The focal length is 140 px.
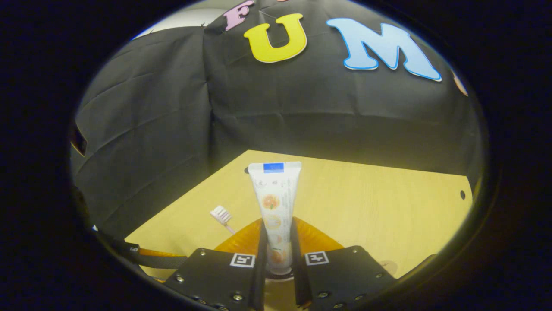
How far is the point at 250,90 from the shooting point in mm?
559

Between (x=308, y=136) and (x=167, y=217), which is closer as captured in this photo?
(x=167, y=217)

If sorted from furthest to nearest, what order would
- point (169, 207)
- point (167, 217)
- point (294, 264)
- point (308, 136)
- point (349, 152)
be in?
1. point (308, 136)
2. point (349, 152)
3. point (169, 207)
4. point (167, 217)
5. point (294, 264)

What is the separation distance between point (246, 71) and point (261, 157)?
46.7 centimetres

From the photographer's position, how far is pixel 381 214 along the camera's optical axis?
21.7 centimetres

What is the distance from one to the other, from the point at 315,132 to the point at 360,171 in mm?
222

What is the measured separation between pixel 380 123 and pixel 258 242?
1.496 feet

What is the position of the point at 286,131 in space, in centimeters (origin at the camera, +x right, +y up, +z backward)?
(4.2, 12.8, -55.2)

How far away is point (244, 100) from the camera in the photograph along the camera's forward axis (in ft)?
1.984

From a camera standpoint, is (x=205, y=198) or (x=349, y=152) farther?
(x=349, y=152)

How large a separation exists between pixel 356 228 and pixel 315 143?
0.370 meters

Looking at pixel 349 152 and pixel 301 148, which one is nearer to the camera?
pixel 349 152

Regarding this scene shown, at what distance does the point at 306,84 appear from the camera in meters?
0.416

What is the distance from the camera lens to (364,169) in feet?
1.255

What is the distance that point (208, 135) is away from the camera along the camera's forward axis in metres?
0.806

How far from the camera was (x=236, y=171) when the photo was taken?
0.490m

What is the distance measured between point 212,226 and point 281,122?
478 millimetres

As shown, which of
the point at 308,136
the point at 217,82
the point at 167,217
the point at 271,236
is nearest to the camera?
the point at 271,236

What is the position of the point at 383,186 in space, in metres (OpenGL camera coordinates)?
(0.293, -0.084, -0.291)

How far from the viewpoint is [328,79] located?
0.363 metres

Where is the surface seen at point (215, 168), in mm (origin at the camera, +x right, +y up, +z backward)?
(-414, -69, -884)

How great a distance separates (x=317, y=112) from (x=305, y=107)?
0.050 meters

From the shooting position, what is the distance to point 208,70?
2.140 feet
